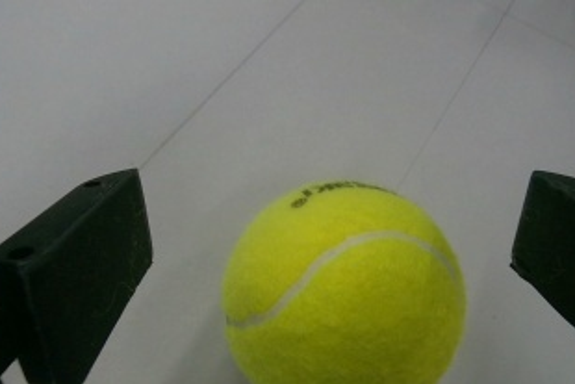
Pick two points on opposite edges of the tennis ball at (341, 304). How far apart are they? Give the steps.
True size: about 6.0 cm
Endpoints: (223, 304), (464, 304)
Size in the image = 464 - 223 = 241 px
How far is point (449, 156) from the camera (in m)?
0.179
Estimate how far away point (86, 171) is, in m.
0.159
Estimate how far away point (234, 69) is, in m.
0.186
